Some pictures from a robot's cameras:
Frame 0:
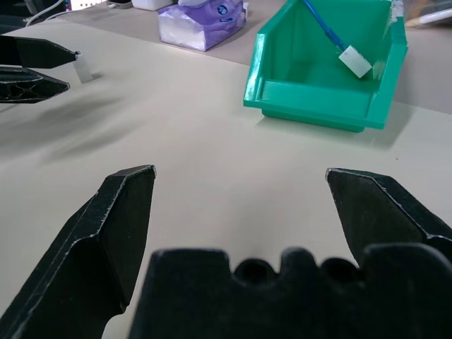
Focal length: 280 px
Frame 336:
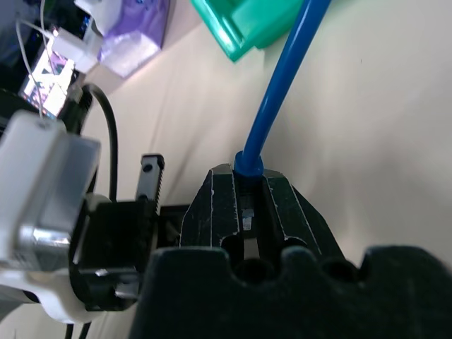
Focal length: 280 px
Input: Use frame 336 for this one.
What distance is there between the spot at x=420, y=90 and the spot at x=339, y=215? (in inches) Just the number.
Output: 2.8
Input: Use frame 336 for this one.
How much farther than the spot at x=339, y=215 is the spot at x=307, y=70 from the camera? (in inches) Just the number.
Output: 1.8
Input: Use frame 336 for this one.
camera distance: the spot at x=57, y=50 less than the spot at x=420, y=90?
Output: nope
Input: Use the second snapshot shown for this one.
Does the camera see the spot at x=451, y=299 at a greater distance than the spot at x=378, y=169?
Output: nope
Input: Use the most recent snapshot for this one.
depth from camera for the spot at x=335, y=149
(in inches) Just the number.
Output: 5.9
